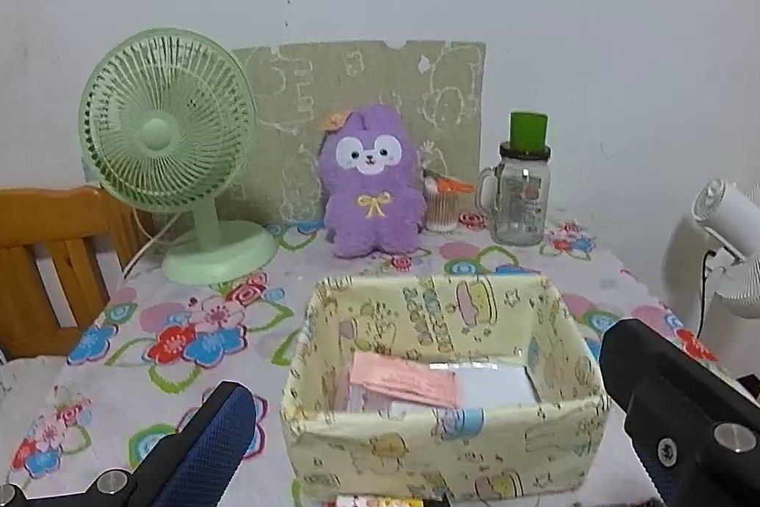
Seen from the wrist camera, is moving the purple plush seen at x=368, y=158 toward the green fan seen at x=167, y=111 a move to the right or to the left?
left

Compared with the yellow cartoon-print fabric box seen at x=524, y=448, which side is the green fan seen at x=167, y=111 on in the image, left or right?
left

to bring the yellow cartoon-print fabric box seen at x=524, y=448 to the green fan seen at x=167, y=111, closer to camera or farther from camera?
farther

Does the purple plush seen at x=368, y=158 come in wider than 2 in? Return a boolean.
True

